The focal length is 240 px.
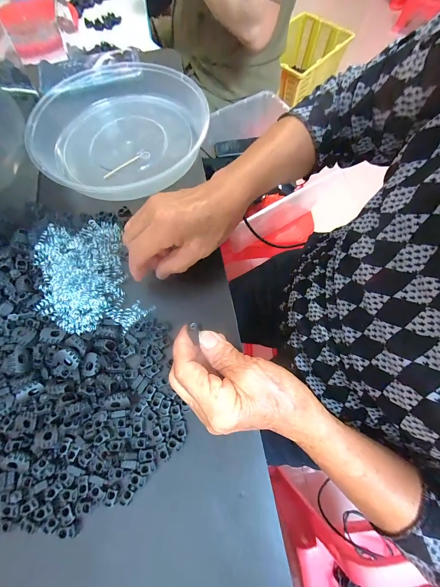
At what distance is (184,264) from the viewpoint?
0.774 ft

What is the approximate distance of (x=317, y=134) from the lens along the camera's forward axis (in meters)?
0.26

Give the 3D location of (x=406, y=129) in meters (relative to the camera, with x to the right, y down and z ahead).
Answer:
(0.164, -0.145, 0.212)

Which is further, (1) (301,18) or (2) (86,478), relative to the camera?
(1) (301,18)

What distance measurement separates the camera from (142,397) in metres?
0.23

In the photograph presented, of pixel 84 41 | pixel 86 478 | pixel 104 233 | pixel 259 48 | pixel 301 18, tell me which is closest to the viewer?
pixel 86 478

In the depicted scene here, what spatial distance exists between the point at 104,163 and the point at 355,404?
1.446 feet

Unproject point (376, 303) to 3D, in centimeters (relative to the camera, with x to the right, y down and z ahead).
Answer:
(13.6, 0.8, 20.8)

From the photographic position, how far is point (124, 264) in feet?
0.92

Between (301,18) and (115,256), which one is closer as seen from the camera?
(115,256)

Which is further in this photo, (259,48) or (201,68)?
(201,68)

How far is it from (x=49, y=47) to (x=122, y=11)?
0.27 meters

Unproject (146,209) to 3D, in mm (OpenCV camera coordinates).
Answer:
(-69, -78, 223)

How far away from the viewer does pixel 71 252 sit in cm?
27.5

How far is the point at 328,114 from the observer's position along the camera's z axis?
0.26 metres

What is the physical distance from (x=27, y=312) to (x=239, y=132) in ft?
2.02

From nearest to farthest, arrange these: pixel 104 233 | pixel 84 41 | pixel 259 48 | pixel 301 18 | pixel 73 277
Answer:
pixel 73 277 → pixel 104 233 → pixel 259 48 → pixel 84 41 → pixel 301 18

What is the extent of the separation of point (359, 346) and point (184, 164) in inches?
11.56

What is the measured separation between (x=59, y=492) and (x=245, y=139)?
0.72 m

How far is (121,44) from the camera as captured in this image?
0.70m

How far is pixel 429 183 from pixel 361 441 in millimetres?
203

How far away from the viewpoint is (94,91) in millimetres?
392

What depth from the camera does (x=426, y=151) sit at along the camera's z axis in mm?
185
